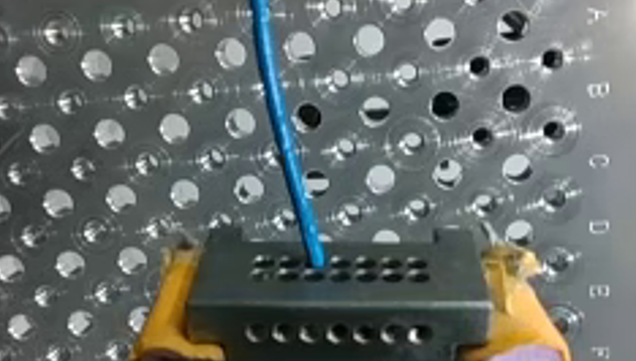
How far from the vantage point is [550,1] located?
22.7 centimetres

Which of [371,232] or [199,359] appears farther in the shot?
[371,232]

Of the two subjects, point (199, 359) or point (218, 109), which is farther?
point (218, 109)

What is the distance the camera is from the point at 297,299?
4.50 inches

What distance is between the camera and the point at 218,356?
4.57 inches

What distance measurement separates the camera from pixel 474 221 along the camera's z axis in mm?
244

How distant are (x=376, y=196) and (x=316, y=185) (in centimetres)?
1.8

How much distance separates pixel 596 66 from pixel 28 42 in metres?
0.16

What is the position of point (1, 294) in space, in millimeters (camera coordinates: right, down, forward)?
(-102, 37, 265)

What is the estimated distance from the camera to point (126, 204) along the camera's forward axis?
25.3 centimetres

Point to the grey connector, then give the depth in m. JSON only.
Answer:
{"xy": [332, 299], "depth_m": 0.114}

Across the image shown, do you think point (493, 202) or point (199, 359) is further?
point (493, 202)

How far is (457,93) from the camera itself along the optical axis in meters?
0.23

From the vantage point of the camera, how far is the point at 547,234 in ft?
0.79

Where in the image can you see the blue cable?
(275, 85)

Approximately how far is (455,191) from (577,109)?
42 mm

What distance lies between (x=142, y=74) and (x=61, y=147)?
0.115 ft

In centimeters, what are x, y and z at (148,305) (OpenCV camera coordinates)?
(-5.5, 4.0, 26.1)

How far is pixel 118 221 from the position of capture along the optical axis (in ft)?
0.84
